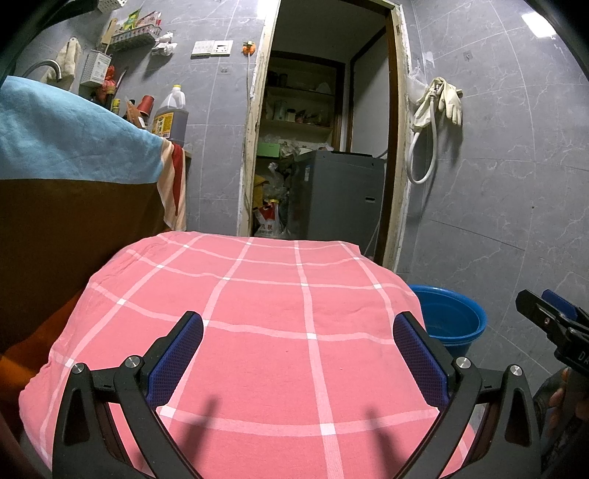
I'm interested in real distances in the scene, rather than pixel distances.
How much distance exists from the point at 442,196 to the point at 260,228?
1.35 m

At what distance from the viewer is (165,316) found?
0.20 m

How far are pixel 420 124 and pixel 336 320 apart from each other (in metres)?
0.94

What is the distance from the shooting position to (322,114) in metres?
1.97

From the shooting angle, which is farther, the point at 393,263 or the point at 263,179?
the point at 263,179

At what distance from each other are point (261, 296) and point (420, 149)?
1.06 m

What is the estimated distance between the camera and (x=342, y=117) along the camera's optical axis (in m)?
1.92

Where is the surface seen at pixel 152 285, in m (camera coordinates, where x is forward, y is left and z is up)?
(0.239, 0.180, -0.047)

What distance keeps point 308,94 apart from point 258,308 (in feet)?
7.61

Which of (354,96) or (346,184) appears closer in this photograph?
(346,184)

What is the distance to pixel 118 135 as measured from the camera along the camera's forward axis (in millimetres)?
248

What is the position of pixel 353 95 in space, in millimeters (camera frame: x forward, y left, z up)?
(1748, -554, 1452)

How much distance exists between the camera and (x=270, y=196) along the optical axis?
190.4cm

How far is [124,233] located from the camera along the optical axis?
35.3 centimetres

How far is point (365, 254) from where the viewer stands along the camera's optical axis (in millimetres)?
1421

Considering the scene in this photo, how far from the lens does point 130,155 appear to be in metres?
0.31

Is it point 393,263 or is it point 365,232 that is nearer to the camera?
point 393,263
